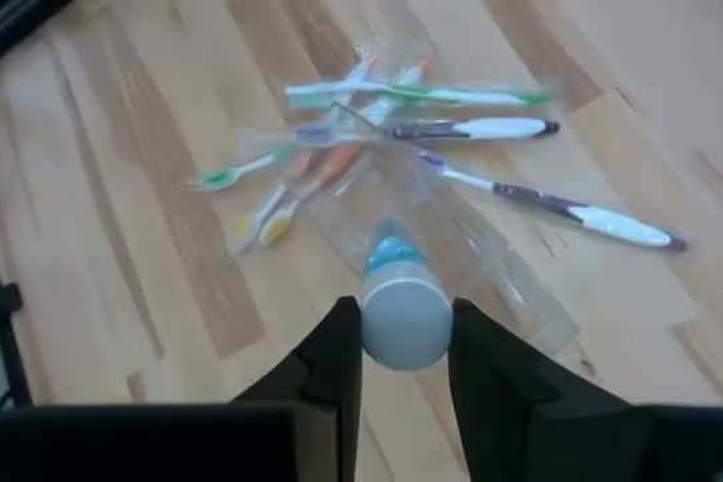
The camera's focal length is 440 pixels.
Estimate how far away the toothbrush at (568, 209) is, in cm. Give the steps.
Physical size ~ 16.7 cm
Edges: (432, 166), (686, 248)
Size in pixels = sqrt((686 - 432)**2 + (248 - 166)**2) = 267 px
Distance = focal length * physical size / size in pixels = 440 * 16.7 / 267 = 27.5 cm
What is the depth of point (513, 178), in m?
0.30
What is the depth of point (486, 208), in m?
0.30
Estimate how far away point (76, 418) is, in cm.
3.5
